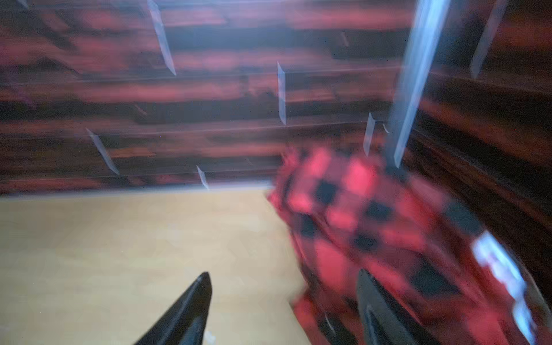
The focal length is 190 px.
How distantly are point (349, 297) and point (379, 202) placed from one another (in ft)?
0.380

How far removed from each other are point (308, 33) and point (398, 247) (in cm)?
37.7

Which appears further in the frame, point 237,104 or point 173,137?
point 173,137

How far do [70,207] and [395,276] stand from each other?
0.683 metres

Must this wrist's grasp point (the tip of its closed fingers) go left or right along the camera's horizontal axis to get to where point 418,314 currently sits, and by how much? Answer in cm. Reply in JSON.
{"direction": "right", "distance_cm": 12.6}

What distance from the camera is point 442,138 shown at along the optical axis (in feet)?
1.239

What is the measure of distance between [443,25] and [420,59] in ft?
0.188

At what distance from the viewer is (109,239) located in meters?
0.388

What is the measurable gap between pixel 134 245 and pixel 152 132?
239 mm

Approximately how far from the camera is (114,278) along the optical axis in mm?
322

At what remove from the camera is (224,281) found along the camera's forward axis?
12.37 inches

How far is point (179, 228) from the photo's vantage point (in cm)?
40.8

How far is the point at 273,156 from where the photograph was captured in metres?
0.500

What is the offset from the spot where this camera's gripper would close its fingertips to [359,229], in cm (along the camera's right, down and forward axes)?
(10.0, 2.0, 14.6)

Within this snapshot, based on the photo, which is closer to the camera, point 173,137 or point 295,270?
point 295,270

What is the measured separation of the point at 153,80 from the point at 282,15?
289mm

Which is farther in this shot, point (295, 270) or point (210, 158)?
point (210, 158)

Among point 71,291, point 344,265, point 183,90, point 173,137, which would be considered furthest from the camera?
point 173,137

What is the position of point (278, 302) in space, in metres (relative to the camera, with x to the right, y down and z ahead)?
(-0.001, 0.185, 0.286)

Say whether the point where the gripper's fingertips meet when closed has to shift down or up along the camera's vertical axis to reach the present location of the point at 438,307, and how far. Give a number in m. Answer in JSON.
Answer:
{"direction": "down", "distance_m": 0.064}

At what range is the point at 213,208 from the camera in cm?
45.6

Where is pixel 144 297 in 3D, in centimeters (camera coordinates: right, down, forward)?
(-20.7, 18.5, 29.5)

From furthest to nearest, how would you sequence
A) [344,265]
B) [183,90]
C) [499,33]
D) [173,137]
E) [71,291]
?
[173,137]
[183,90]
[71,291]
[499,33]
[344,265]

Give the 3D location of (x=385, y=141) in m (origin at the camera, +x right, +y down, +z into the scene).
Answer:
(0.271, -0.066, 0.496)

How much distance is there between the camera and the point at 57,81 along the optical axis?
1.331 feet

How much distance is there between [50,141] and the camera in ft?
1.536

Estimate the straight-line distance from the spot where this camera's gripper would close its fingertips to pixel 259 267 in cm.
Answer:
26.2
